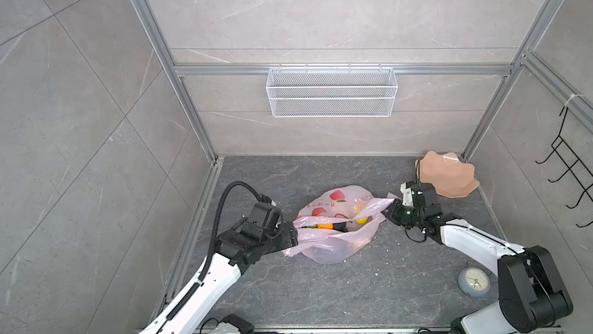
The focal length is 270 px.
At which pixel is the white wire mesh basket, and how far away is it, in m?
(366, 96), 0.951 m
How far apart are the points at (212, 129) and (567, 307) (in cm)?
122.1
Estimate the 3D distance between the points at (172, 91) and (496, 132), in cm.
126.1
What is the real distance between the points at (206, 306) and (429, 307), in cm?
66.0
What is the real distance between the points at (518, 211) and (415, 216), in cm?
49.0
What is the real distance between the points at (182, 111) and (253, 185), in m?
0.392
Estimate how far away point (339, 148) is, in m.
1.234
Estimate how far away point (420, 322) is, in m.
0.797
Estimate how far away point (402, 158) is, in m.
1.228
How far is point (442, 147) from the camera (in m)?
1.234
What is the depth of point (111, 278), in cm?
70.4
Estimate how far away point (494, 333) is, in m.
0.558
